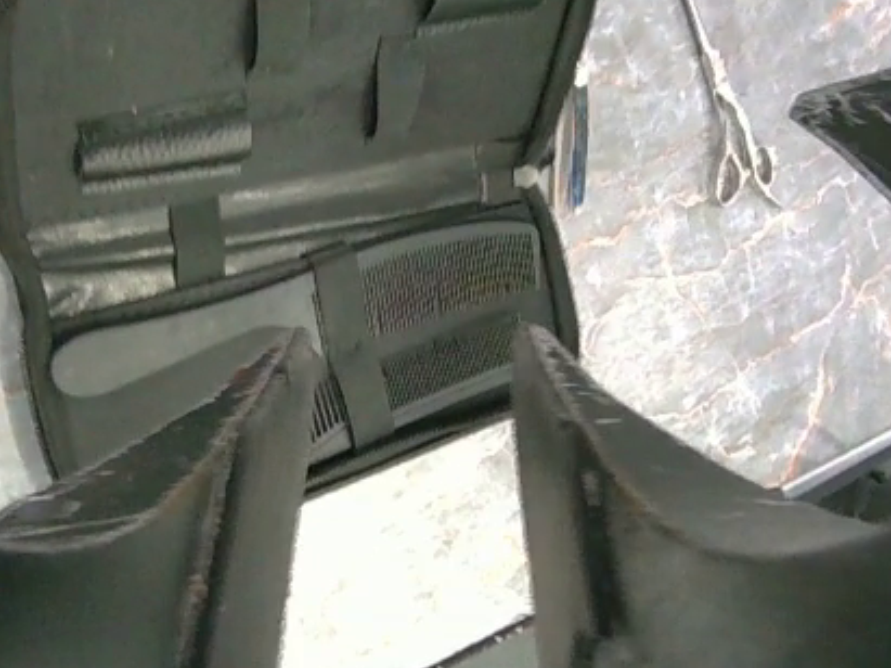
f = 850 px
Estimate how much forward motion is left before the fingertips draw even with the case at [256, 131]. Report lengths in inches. 5.4 in
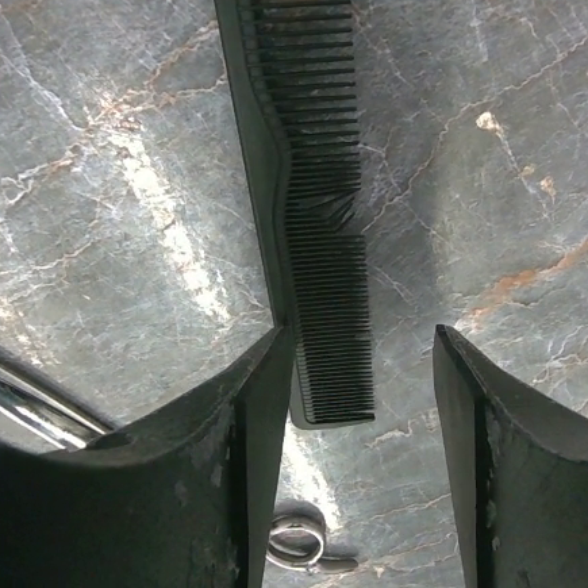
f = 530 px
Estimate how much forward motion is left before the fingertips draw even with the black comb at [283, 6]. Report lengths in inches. 1.4 in
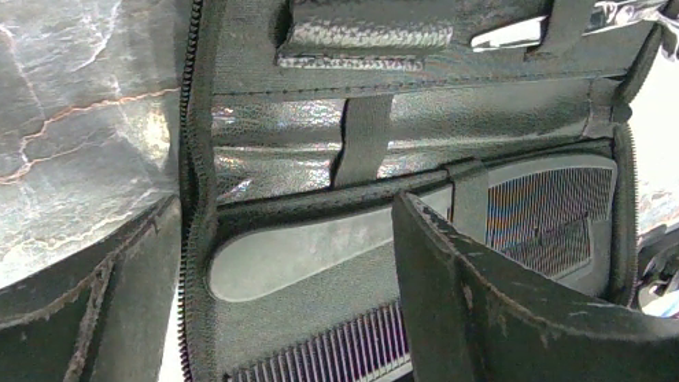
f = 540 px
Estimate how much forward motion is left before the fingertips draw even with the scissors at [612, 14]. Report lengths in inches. 3.3 in
